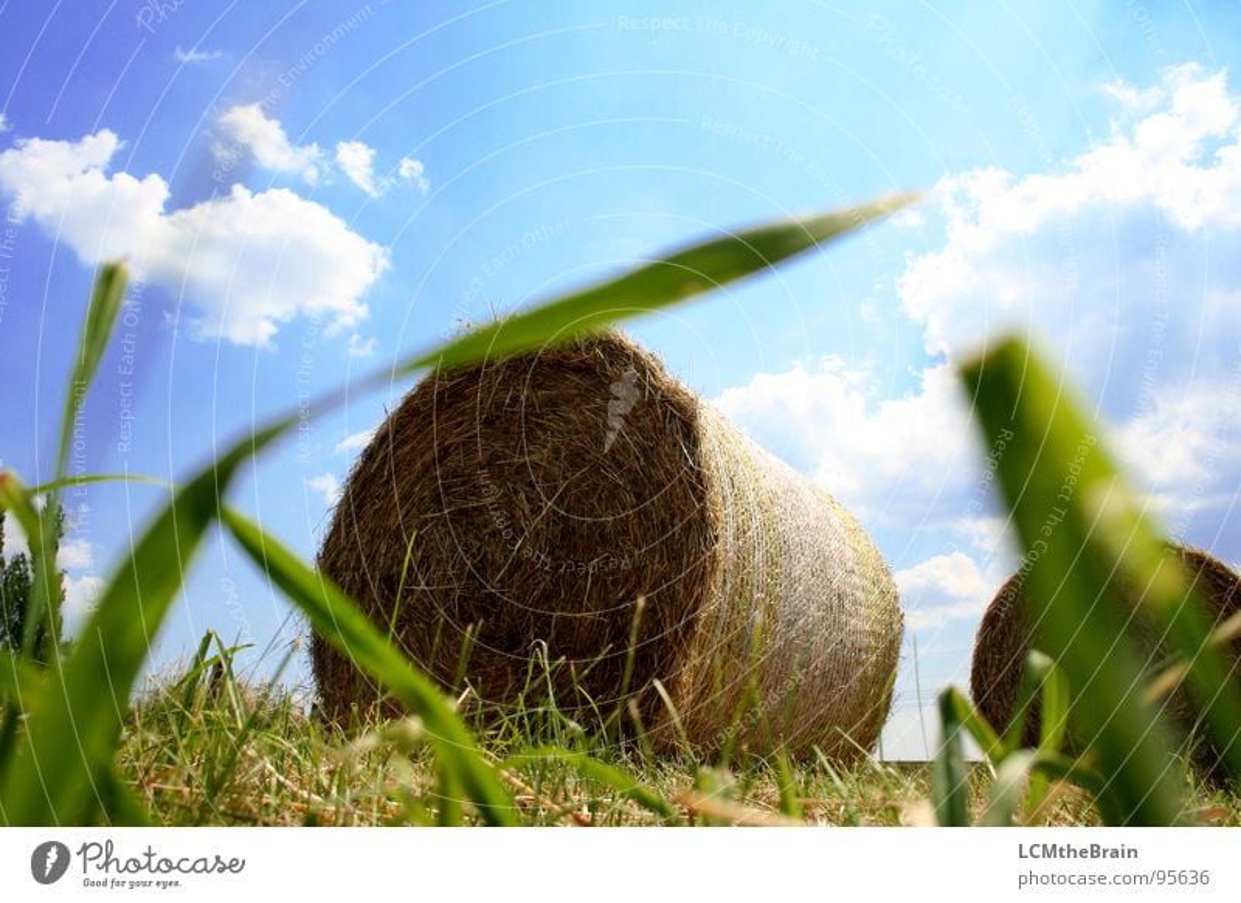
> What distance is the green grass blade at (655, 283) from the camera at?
0.270 meters
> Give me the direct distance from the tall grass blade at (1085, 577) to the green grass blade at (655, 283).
0.091 meters
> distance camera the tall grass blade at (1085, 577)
0.280 meters
